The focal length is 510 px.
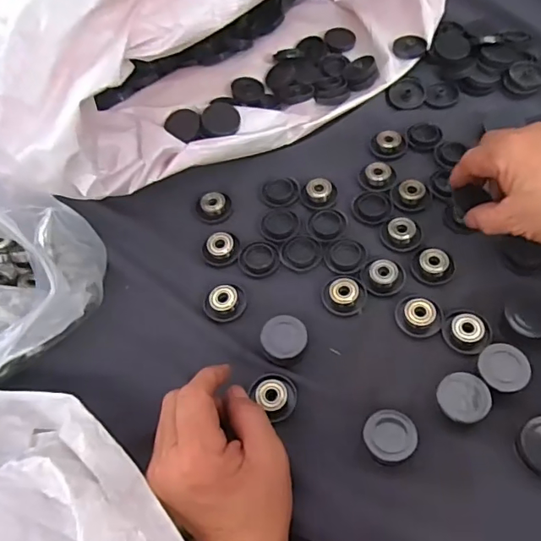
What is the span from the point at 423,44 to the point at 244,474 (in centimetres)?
44.1

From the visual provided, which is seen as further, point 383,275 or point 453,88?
point 453,88

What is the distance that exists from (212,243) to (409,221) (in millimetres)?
161

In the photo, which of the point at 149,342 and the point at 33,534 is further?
the point at 149,342

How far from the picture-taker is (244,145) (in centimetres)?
43.9

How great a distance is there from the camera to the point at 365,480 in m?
0.32

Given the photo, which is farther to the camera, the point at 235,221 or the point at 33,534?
the point at 235,221

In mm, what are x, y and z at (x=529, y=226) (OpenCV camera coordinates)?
(167, -28, 329)

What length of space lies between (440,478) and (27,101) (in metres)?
0.36

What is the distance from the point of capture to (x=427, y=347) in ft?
1.20

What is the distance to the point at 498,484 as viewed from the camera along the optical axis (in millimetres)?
322

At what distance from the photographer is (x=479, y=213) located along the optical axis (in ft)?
1.20

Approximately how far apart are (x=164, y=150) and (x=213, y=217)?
0.07m

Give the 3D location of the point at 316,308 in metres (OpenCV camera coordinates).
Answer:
(0.035, 0.029, 0.391)

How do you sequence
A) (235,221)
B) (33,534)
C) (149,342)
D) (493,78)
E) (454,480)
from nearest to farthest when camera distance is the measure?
(33,534) < (454,480) < (149,342) < (235,221) < (493,78)

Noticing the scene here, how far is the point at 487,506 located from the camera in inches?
12.49

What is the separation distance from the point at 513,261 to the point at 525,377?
0.10 metres

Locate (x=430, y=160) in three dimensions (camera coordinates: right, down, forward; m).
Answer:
(0.142, -0.098, 0.453)

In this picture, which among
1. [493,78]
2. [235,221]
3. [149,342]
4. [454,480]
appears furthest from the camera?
[493,78]

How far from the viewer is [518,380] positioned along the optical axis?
0.33 meters

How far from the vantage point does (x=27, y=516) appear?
11.08 inches

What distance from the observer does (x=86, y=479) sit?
284 millimetres

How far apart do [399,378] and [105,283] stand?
0.24 meters
